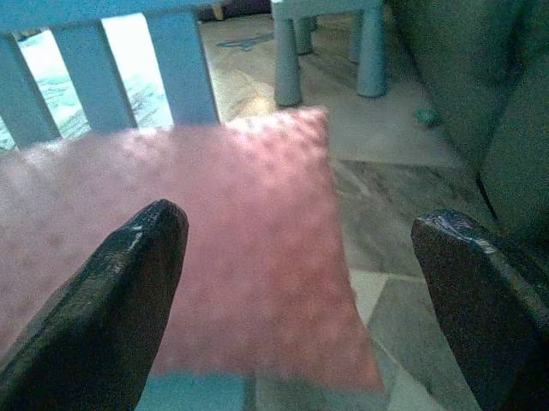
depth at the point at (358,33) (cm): 109.8
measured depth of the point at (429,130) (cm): 89.4
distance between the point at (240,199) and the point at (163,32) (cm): 19.7
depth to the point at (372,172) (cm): 82.3
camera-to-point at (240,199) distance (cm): 23.2
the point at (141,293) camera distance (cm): 7.0
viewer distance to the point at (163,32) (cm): 32.4
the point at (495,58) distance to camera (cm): 52.0
